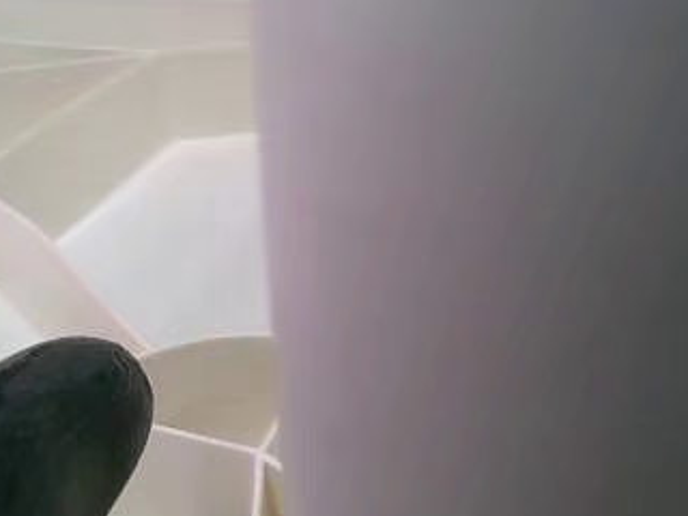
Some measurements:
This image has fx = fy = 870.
the surface at (x=147, y=411) → the surface at (x=84, y=383) length (mm) ... 8
estimated 3D distance, the surface at (x=130, y=416) to the surface at (x=59, y=428) (mm) ... 7
distance camera to the surface at (x=84, y=383) (mm) ... 76
the surface at (x=130, y=416) depth (from camera) (mm) ... 79
the surface at (x=59, y=428) z-depth (mm) ... 78
the surface at (x=147, y=411) camera distance (mm) ... 83
